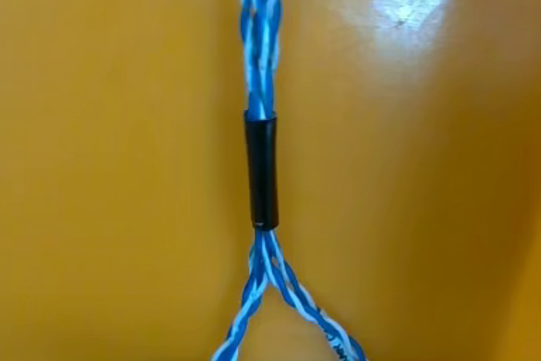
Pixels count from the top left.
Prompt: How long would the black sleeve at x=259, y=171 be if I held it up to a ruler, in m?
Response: Approximately 0.020 m.

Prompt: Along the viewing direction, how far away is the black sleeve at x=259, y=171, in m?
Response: Approximately 0.097 m.

